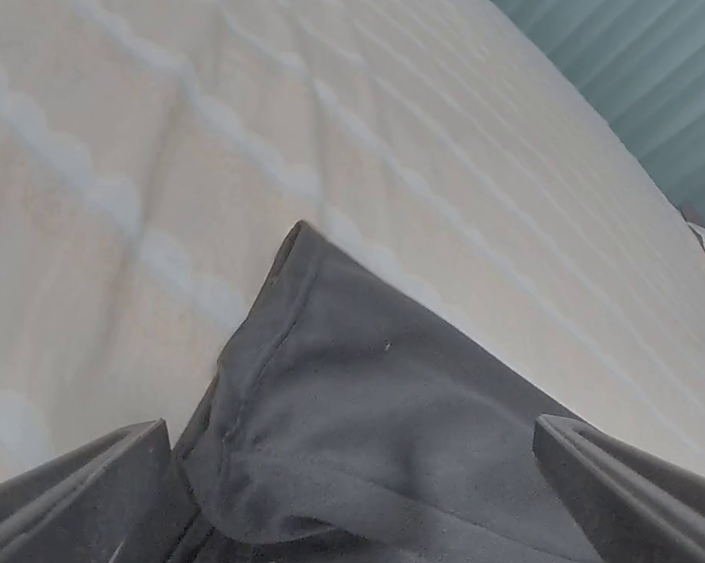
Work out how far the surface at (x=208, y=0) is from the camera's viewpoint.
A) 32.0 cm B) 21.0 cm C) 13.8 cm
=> B)
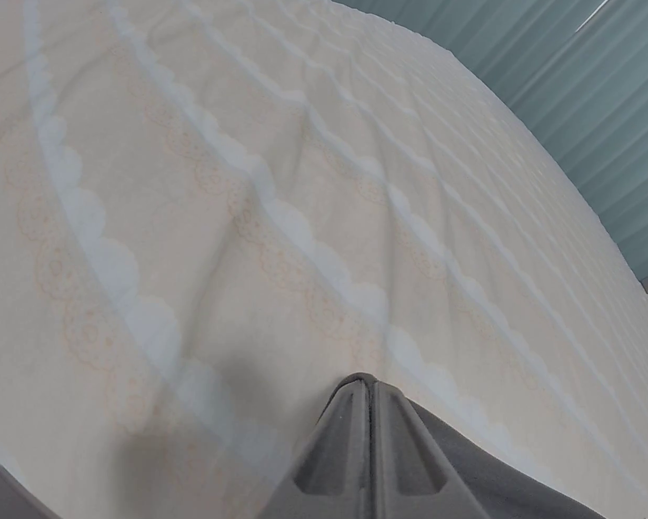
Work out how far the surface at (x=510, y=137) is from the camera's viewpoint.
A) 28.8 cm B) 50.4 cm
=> B)
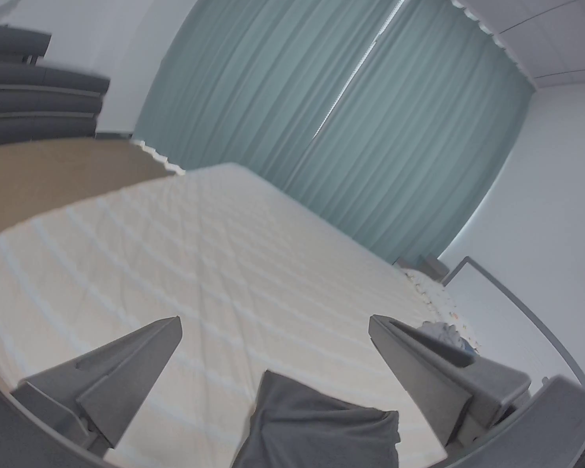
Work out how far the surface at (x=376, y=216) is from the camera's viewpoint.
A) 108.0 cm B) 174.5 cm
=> B)
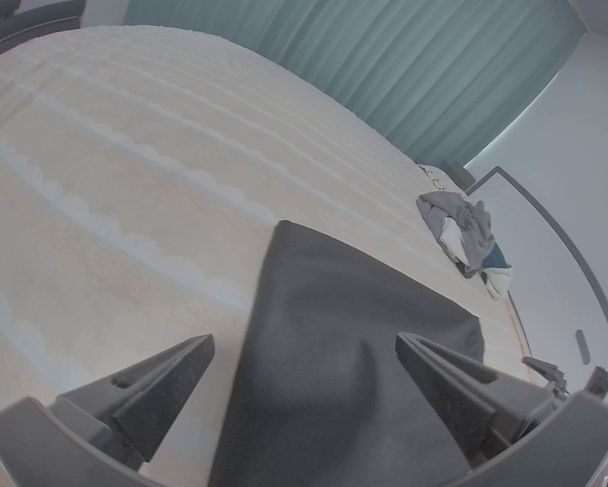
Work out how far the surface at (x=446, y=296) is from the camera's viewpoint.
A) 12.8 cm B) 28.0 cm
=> B)
